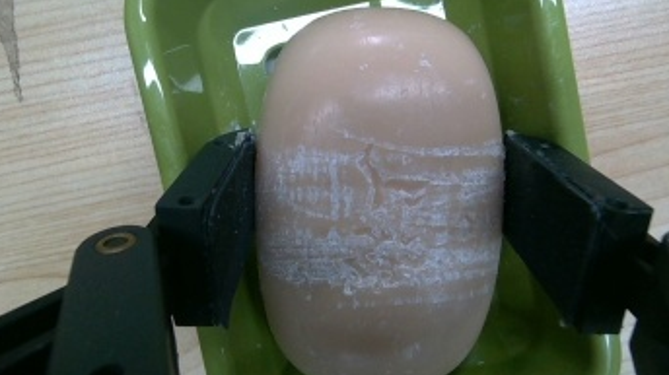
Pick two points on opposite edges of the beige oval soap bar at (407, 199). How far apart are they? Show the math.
Actual size ≈ 4.8 cm
Endpoints: (257, 199), (500, 199)
Size in the image = 500 - 257 = 243 px
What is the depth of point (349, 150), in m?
0.076
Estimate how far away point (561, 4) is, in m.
0.085
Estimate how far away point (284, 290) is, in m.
0.084
